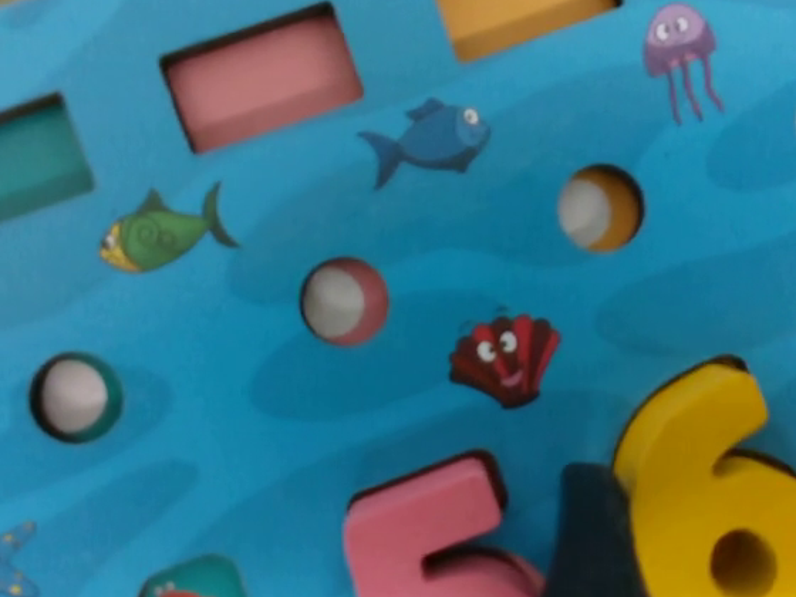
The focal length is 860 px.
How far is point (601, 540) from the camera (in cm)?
9.0
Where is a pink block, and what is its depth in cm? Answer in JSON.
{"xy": [238, 91], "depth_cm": 11.5}
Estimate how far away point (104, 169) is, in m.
0.111
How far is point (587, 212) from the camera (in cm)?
12.0
